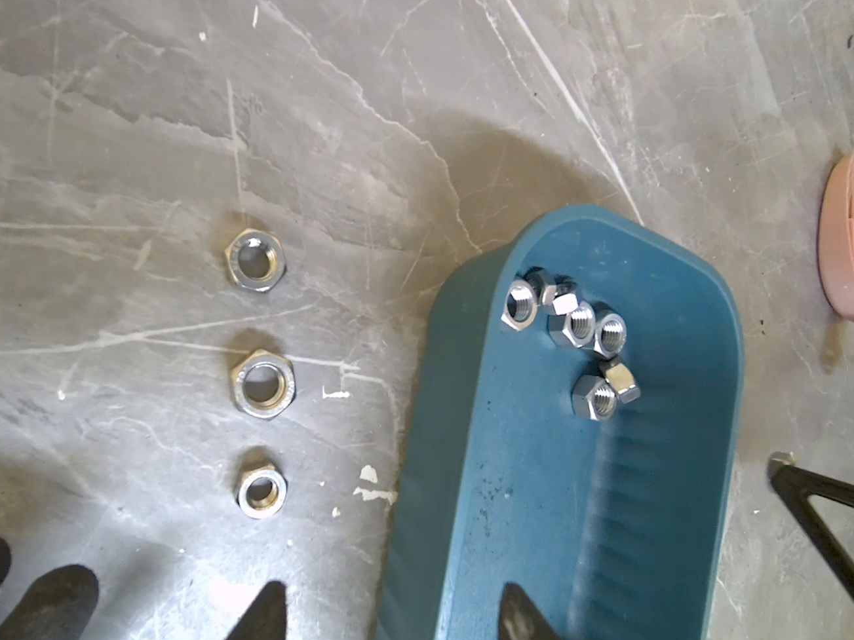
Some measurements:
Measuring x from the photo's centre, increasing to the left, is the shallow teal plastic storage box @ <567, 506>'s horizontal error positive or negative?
negative

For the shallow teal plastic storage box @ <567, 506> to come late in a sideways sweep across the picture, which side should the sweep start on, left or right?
left

